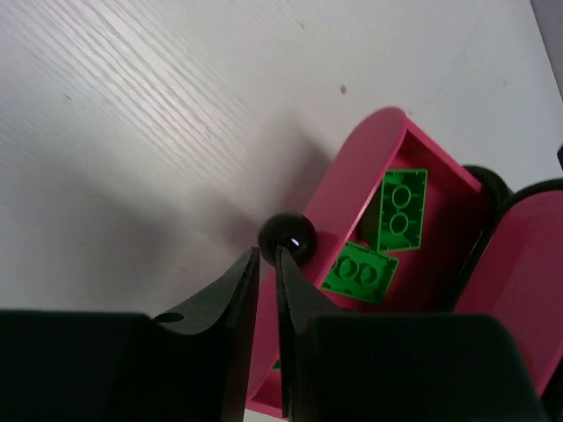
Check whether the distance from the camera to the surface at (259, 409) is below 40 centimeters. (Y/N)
Y

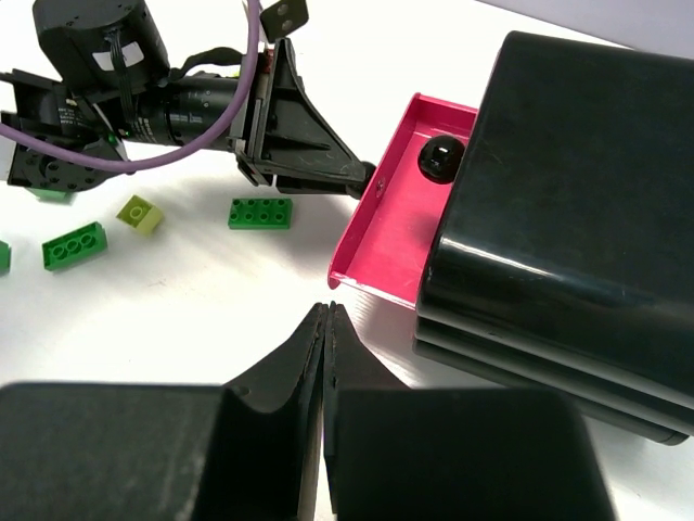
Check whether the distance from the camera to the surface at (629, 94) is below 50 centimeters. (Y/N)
Y

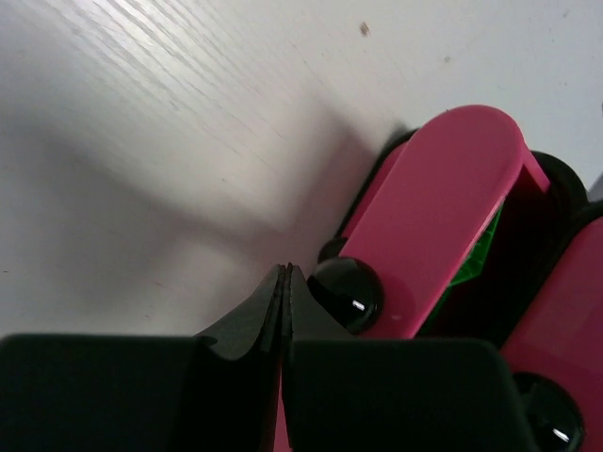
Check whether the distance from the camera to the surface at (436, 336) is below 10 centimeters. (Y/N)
N

